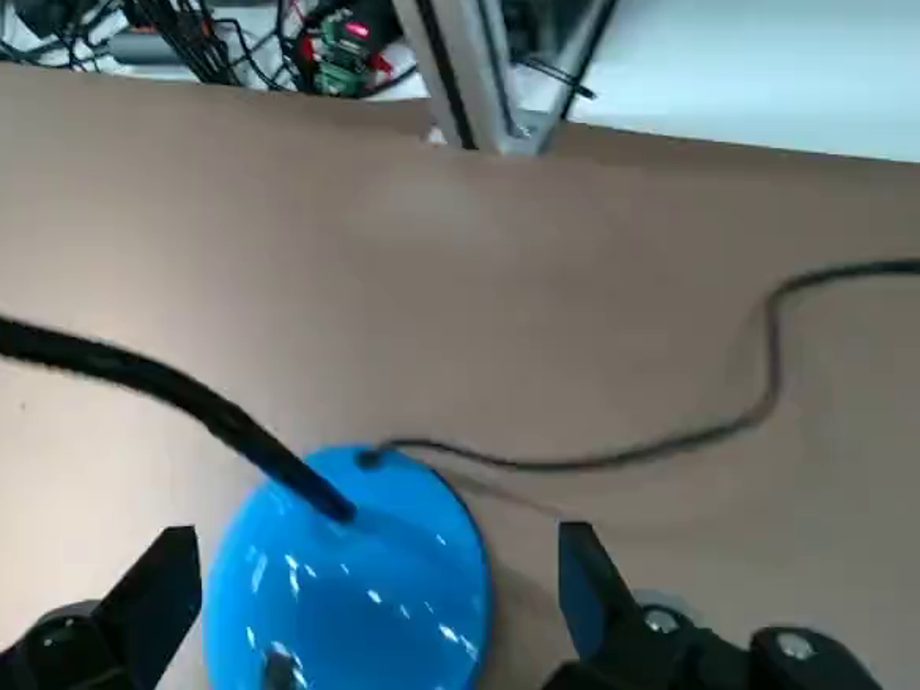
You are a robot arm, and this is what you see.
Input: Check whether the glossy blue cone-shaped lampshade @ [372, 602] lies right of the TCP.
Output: No
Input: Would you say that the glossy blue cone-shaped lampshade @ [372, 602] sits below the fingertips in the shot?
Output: Yes.
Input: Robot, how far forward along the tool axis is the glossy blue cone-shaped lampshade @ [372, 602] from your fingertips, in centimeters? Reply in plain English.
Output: Along the gripper's pointing direction, the glossy blue cone-shaped lampshade @ [372, 602] lies ahead of the fingertips by 9.7 cm.
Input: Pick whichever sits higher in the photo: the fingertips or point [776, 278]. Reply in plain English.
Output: Point [776, 278] is higher in the photo.
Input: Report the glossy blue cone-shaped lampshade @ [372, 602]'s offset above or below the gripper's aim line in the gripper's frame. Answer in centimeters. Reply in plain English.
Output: The up/down move of the end effector in its own frame that lines it up with the glossy blue cone-shaped lampshade @ [372, 602] is 8.1 cm down.
